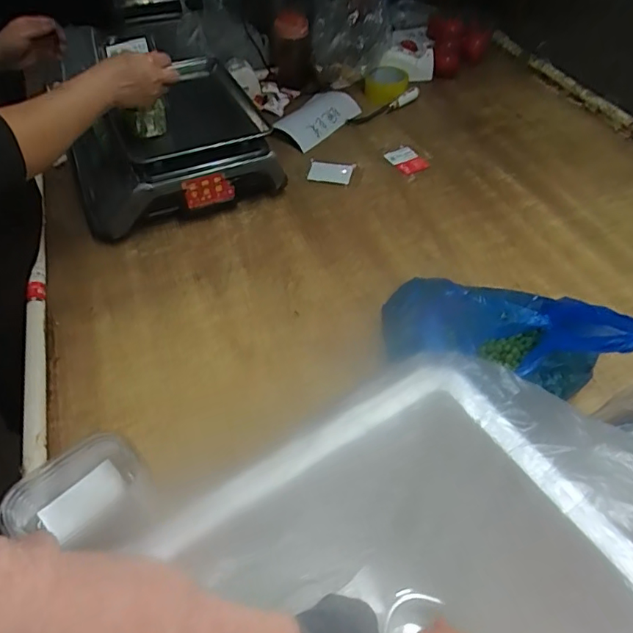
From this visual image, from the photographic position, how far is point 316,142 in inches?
42.47

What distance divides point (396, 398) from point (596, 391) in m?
0.433

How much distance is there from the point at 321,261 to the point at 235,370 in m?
0.249

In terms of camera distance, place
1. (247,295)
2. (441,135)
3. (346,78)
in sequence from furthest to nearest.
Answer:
(346,78), (441,135), (247,295)

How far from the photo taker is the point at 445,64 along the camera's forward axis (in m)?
1.269

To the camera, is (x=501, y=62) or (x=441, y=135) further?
(x=501, y=62)

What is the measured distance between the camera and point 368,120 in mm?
1135

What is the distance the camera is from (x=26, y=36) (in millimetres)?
803

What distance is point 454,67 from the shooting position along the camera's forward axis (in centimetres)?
127.5

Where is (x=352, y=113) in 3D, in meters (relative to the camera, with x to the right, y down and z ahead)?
(0.081, -0.450, 1.131)

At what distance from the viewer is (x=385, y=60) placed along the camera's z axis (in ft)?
4.002

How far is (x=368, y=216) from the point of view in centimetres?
91.7

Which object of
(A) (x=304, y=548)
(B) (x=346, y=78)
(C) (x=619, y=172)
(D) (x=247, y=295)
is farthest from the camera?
(B) (x=346, y=78)

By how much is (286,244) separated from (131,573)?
659 mm

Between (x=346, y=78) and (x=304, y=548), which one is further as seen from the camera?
(x=346, y=78)

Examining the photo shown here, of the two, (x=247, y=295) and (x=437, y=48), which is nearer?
(x=247, y=295)

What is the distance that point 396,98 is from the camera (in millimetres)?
1181

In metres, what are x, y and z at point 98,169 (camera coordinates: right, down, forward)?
(-0.400, -0.270, 0.934)

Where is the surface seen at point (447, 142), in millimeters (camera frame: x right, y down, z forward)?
(281, -374, 1093)

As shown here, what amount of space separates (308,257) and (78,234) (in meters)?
0.392

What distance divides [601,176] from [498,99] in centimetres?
34.4

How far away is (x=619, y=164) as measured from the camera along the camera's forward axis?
3.359 ft

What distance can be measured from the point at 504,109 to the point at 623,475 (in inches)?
42.35
